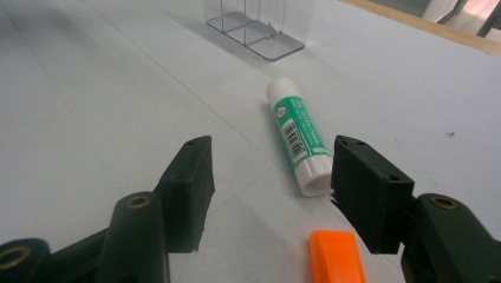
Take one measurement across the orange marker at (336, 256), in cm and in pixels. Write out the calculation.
Real size ≈ 2.4 cm
Edge pixels: (310, 256), (359, 256)
Size in the image = 359 - 310 = 49 px
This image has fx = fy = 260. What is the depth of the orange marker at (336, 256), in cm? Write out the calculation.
Distance from the camera = focal length · real size / size in the image = 260 · 2.4 / 49 = 12.7 cm
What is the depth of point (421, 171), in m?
0.181
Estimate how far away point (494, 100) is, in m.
0.235
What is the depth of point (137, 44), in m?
0.292
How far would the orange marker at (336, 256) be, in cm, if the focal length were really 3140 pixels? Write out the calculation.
Distance from the camera = focal length · real size / size in the image = 3140 · 2.4 / 49 = 153.8 cm
